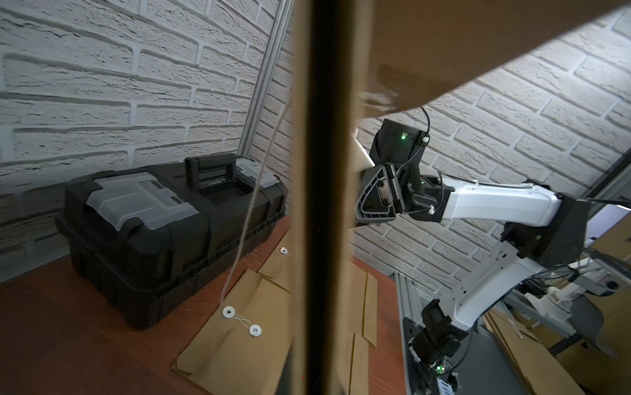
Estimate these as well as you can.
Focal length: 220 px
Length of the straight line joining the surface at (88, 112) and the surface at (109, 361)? 371 mm
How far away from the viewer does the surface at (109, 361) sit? 316 mm
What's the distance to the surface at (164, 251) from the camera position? 300 mm
